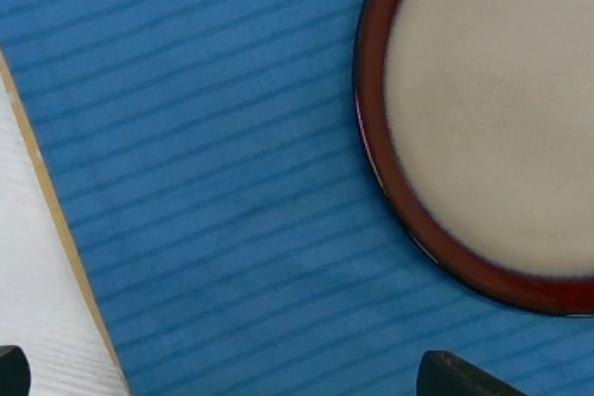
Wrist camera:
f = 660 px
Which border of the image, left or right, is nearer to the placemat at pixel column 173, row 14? Left.
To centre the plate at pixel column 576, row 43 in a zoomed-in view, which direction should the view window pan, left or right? Right.
